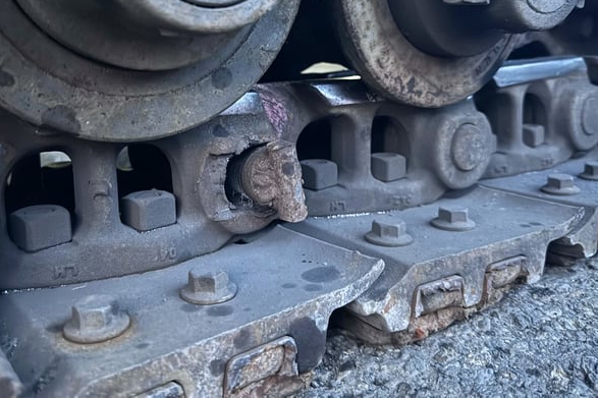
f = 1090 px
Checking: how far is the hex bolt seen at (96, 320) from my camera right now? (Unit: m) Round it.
0.64
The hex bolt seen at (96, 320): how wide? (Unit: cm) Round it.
4
